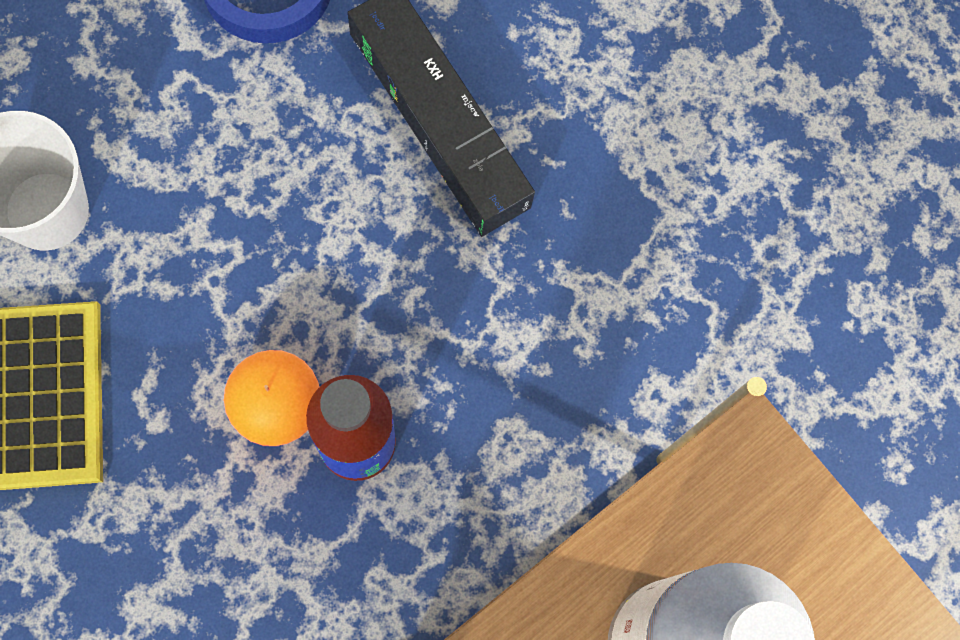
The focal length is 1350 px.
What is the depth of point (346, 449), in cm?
84.8
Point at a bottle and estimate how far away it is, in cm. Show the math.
Pixel: (352, 427)
Edge pixels: (313, 441), (391, 414)
Size in pixels = √((391 − 313)² + (441 − 414)²) = 83 px
True size ≈ 5.2 cm
Depth = focal length × true size / size in pixels = 1350 × 5.2 / 83 = 84.6 cm
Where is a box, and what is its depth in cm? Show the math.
Pixel: (441, 112)
Edge pixels: (411, 127), (468, 90)
Size in pixels = √((468 − 411)² + (127 − 90)²) = 68 px
True size ≈ 5.1 cm
Depth = focal length × true size / size in pixels = 1350 × 5.1 / 68 = 101.2 cm
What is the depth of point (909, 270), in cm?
102.0
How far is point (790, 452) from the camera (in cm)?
69.7
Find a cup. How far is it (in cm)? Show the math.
Pixel: (39, 183)
Edge pixels: (44, 116), (44, 249)
Size in pixels = 249 − 116 = 133 px
True size ≈ 9.7 cm
Depth = focal length × true size / size in pixels = 1350 × 9.7 / 133 = 98.5 cm
